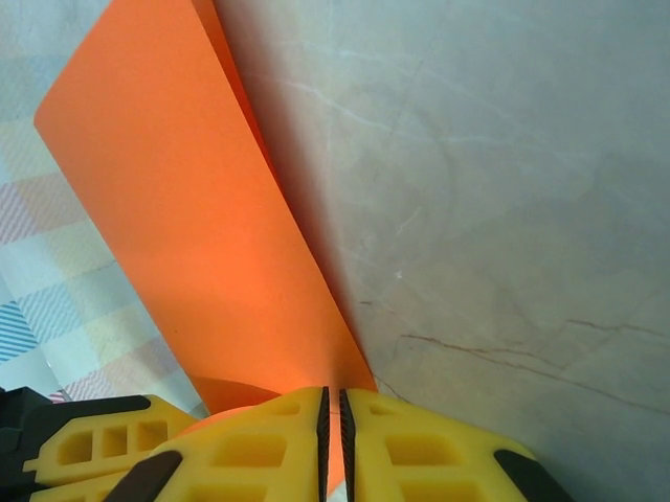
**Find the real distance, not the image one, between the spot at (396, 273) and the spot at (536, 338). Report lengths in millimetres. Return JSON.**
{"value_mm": 23}

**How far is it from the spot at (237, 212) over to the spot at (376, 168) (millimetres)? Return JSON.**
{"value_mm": 36}

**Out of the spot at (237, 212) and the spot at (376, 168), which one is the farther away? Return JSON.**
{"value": "spot at (237, 212)"}

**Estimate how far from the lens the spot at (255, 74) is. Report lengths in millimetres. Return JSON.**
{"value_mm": 73}

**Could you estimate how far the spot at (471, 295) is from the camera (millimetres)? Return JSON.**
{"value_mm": 60}

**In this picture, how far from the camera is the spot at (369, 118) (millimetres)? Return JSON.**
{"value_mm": 60}

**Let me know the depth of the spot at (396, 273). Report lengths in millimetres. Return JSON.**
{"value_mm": 69}

